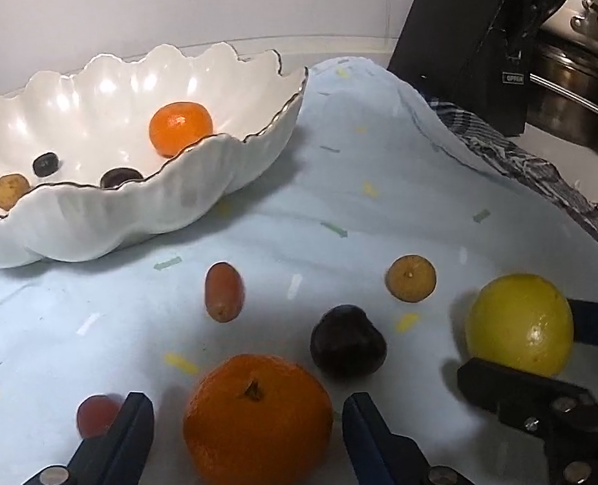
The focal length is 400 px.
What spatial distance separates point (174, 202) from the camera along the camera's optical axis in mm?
164

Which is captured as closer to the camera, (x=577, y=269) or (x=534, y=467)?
(x=534, y=467)

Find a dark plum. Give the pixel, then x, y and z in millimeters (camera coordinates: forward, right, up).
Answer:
(348, 340), at (142, 18, -35)

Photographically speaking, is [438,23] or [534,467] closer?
[534,467]

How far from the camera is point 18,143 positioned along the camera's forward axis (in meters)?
0.275

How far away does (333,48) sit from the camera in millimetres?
447

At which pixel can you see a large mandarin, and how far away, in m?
[258,422], 0.101 m

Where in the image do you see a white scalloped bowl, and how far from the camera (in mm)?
(147,196), 150 mm

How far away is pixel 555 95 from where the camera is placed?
40.9 cm

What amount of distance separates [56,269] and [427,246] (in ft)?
0.669

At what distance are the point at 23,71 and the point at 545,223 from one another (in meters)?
0.467

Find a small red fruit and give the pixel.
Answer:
(96, 414)

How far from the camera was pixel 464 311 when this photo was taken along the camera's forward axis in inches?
7.02

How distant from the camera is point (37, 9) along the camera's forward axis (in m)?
0.272

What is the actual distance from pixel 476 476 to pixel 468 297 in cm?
9.1

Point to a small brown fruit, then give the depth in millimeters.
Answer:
(411, 277), 177 millimeters

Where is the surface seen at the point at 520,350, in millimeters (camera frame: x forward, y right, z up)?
(127, 83, -36)

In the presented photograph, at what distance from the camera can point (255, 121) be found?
0.265 m

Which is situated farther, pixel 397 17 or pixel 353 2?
pixel 397 17

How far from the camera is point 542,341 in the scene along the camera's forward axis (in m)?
0.124

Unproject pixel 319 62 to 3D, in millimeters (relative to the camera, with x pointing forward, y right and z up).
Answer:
(437, 29, 214)

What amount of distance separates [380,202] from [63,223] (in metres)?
0.181

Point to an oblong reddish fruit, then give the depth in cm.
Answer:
(225, 291), 16.9 cm
